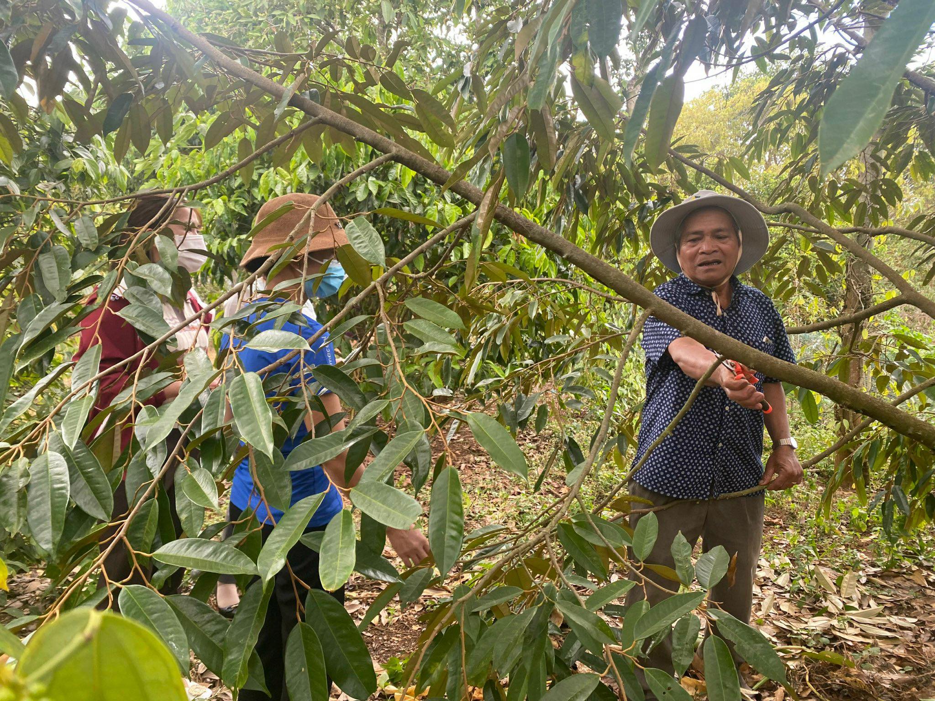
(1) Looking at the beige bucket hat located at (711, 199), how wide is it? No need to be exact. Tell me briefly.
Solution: My estimate is 0.4 m.
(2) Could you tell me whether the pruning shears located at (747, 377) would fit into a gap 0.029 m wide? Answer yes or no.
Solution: No.
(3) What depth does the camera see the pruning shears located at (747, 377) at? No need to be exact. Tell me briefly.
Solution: Depth: 1.9 m.
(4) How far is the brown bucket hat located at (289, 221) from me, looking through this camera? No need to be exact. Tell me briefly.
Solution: The camera is 2.0 m from the brown bucket hat located at (289, 221).
